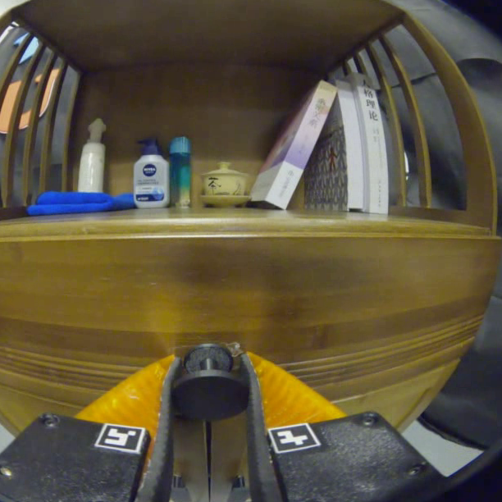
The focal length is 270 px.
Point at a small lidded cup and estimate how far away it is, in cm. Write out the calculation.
Pixel: (225, 184)
Edges: (202, 184), (248, 184)
Size in pixels = 248 - 202 = 46 px
Actual size ≈ 8.1 cm
Distance = focal length × actual size / size in pixels = 270 × 8.1 / 46 = 47.5 cm
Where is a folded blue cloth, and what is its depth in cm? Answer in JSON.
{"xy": [76, 201], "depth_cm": 36.1}
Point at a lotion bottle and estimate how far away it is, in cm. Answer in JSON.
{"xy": [151, 175], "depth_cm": 45.2}
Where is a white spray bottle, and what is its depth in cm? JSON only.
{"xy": [91, 158], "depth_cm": 43.0}
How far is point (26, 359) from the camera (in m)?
0.16
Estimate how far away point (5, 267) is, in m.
0.14
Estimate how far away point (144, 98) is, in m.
0.44
